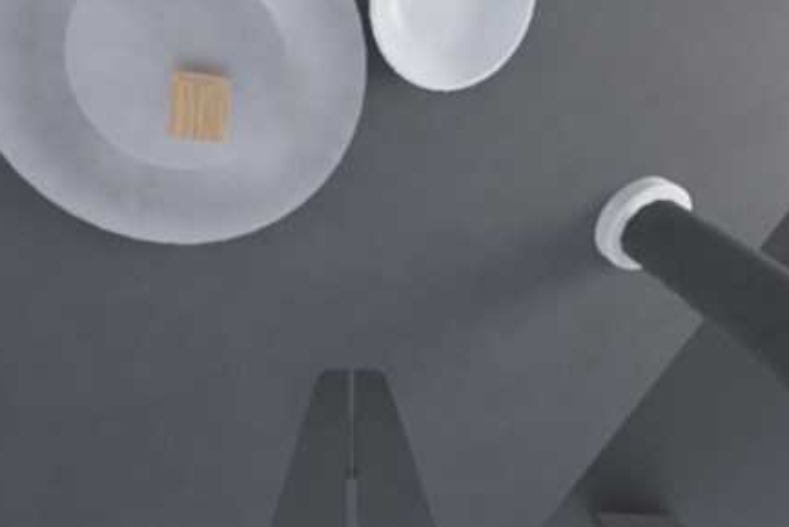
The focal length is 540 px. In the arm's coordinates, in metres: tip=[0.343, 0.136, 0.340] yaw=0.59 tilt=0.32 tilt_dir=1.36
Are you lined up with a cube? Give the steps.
Cube: at (199, 106)
Spot straight below the gripper: (255, 93)
Gap right in the picture ≈ -0.037 m
Gap up in the picture ≈ 0.003 m
Picture right, in the arm's axes = (cos(yaw), sin(yaw)) = (cos(0.59), sin(0.59)) = (0.831, 0.556)
Picture up, in the arm's axes = (-sin(yaw), cos(yaw)) = (-0.556, 0.831)
Move = gap right · picture right + gap up · picture up = -0.037 · (0.831, 0.556) + 0.003 · (-0.556, 0.831) = (-0.032, -0.018) m
New position = tip + move = (0.343, 0.136) + (-0.032, -0.018) = (0.311, 0.118) m
Distance to move = √((-0.032)² + (-0.018)²) = 0.037 m
Lined up (within 0.02 m)? 0.037 ≥ 0.02, so no
